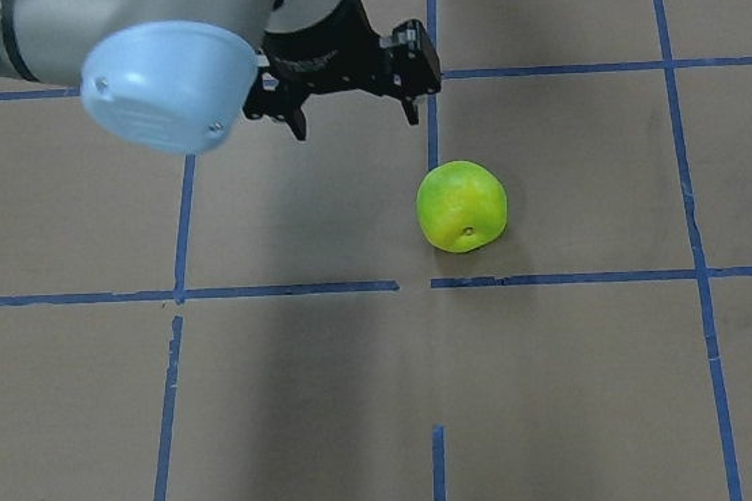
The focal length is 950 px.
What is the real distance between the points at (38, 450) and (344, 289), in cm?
30.7
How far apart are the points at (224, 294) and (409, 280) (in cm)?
17.6
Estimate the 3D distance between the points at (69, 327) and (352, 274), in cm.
27.0
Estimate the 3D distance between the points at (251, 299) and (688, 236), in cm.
41.7
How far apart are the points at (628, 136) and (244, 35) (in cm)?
56.0
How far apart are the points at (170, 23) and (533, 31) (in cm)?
62.3
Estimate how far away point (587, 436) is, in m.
0.818
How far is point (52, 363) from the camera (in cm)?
87.1
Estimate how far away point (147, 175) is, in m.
0.951
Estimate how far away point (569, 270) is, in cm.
88.1
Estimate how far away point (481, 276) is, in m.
0.882
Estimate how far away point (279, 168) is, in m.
0.946
